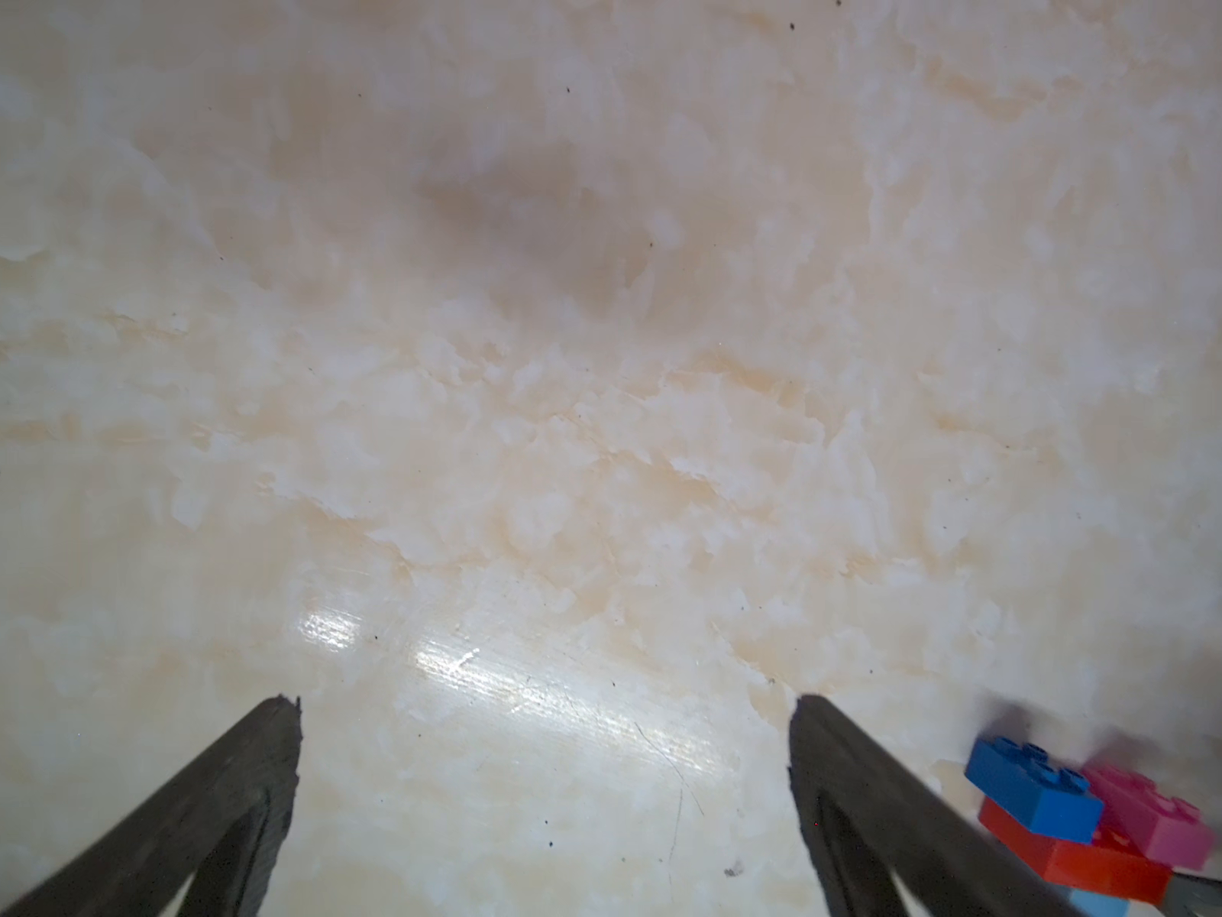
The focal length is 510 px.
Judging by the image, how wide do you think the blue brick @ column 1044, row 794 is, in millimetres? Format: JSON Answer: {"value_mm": 28}
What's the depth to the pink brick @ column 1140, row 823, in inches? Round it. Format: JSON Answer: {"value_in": 9}
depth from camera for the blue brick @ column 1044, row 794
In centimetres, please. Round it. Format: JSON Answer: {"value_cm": 22}
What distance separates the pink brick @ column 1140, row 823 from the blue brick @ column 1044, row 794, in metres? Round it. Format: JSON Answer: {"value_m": 0.05}
